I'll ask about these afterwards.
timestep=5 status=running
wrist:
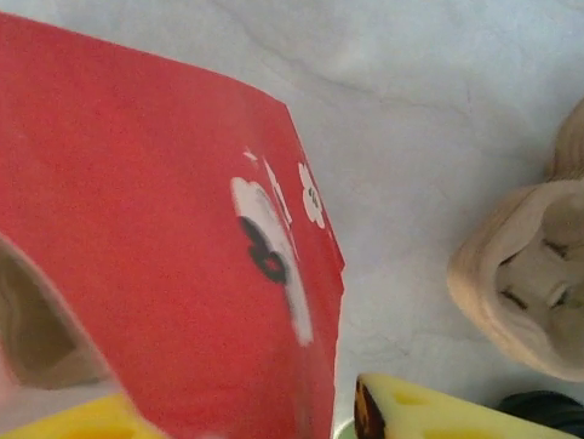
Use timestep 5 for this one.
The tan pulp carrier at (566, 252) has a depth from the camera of 32.3 centimeters.
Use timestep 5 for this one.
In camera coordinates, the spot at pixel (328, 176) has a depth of 36.0 centimeters.
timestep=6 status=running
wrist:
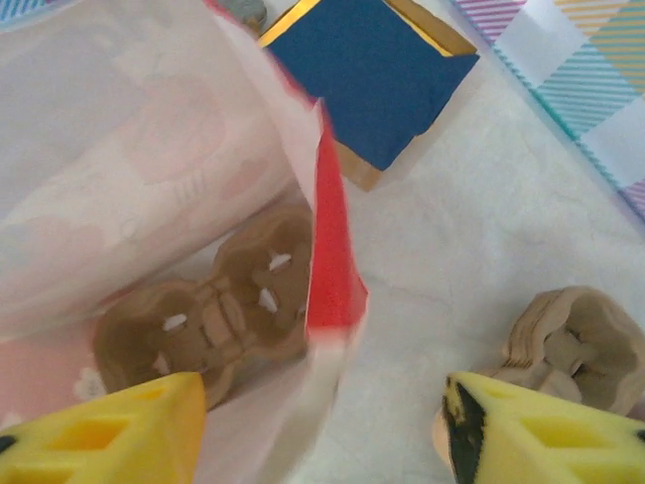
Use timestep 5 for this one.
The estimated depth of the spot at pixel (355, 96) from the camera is 36.5 centimeters.
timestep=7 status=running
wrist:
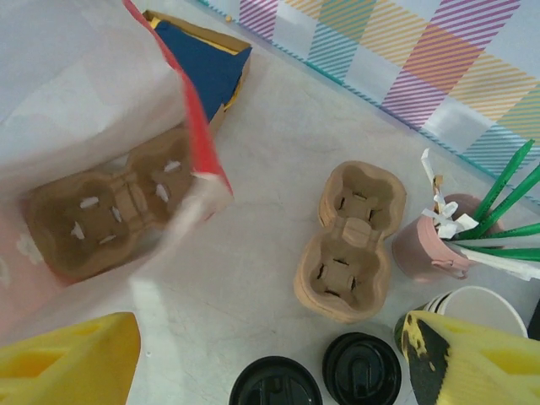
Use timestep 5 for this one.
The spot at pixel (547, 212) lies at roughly 30.3 centimeters from the camera.
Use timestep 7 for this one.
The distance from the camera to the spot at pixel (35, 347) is 7.1 centimeters.
